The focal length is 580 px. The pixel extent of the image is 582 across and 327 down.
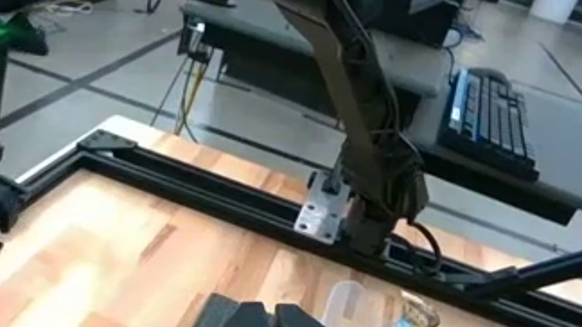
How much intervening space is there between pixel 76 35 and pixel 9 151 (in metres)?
1.63

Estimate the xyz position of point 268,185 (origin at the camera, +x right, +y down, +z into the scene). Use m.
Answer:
(-0.034, 0.033, 0.811)

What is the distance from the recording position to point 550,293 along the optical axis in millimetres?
738

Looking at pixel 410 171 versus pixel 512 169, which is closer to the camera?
pixel 410 171

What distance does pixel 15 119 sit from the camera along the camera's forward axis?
2484 millimetres

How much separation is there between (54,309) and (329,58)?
32.4cm

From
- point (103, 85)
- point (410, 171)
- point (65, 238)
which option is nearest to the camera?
point (65, 238)

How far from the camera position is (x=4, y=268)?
1.681ft

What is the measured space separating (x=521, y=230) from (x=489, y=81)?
170.2 centimetres

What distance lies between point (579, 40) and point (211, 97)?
3.89 m

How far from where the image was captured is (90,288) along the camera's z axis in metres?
0.53

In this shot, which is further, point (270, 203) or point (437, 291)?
point (270, 203)

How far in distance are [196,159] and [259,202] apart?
0.13 metres

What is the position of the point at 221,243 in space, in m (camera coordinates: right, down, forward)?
(-0.081, 0.092, 0.658)

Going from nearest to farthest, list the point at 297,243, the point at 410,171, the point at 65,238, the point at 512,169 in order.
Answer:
the point at 65,238 → the point at 410,171 → the point at 297,243 → the point at 512,169

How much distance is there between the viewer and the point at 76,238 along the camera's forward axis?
0.59m

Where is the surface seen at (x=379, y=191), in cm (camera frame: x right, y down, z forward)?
(9.4, 3.2, 65.1)

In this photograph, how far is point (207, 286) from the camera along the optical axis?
0.58 m

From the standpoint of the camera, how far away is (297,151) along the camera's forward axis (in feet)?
10.06

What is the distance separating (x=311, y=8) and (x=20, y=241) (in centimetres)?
35.8

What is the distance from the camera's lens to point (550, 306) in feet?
2.35

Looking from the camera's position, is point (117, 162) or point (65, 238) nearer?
point (65, 238)

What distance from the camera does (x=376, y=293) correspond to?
0.66 meters
